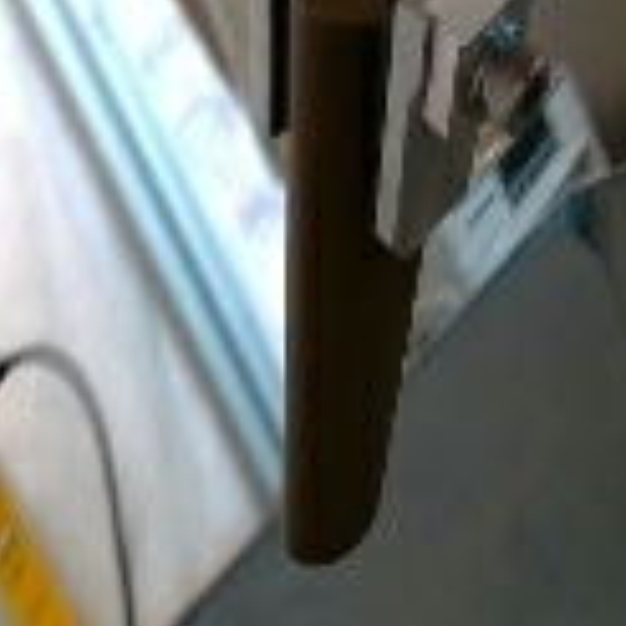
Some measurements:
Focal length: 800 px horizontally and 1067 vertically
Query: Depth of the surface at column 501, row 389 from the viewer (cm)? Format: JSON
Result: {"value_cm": 54.2}
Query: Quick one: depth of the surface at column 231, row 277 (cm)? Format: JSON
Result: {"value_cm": 56.8}
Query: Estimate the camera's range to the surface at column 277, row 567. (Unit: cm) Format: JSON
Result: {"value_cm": 48.5}
